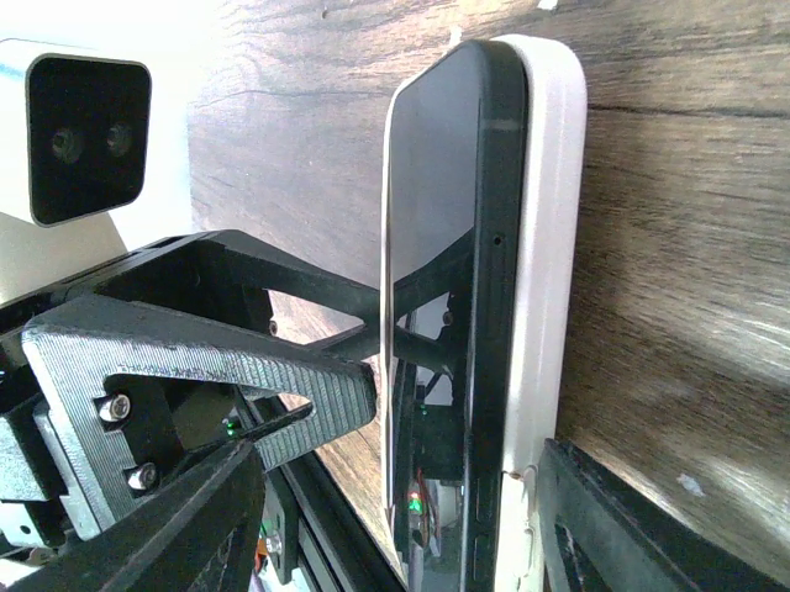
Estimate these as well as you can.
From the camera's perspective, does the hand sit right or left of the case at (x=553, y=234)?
left
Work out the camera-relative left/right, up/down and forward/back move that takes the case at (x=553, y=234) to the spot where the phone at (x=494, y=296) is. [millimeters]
10 left / 11 down / 2 forward
